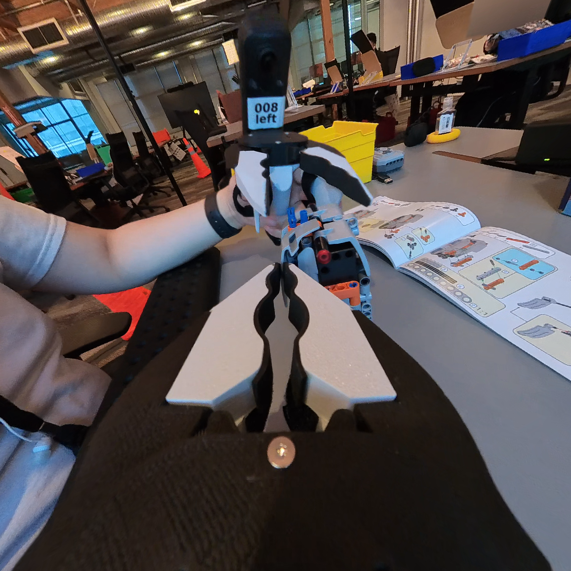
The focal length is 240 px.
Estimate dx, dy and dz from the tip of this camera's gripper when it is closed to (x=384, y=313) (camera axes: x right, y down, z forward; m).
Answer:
(0.097, 0.040, 0.078)

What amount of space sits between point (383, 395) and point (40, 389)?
1.081ft

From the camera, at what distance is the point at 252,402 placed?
72 millimetres

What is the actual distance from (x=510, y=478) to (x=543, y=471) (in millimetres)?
17

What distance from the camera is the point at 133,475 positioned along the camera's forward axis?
0.047 m

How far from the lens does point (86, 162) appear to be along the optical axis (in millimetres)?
4698

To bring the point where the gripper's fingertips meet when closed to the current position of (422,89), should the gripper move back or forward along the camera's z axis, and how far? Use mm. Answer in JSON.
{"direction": "forward", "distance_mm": 2076}

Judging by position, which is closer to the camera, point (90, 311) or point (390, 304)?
point (390, 304)

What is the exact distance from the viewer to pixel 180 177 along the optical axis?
4966mm

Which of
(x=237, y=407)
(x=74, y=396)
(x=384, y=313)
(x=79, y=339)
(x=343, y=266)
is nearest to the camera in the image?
(x=237, y=407)

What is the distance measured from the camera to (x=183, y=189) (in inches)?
163.42

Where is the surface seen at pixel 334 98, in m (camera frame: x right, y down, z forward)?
(0.789, -2.997, 3.841)

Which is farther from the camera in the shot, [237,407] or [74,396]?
[74,396]

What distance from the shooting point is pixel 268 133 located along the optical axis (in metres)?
0.262

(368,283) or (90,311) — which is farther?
(90,311)

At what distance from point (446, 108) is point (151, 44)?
7068mm

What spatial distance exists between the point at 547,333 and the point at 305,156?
239 mm

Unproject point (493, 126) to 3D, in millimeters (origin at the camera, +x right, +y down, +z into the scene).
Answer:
(1754, -1342, 2023)

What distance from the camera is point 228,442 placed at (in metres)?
0.052

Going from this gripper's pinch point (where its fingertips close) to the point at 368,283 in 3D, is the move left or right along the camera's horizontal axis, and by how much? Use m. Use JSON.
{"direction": "right", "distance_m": 0.052}

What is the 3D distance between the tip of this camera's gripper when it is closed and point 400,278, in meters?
0.168

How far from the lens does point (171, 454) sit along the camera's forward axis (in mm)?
50

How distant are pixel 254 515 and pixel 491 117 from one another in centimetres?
294.5

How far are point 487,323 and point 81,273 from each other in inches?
18.62

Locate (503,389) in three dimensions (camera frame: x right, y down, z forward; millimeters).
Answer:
(145, 69, 159)

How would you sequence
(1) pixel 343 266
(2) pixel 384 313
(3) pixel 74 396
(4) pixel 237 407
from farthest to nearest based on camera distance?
(3) pixel 74 396, (2) pixel 384 313, (1) pixel 343 266, (4) pixel 237 407

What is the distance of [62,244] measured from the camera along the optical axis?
12.49 inches
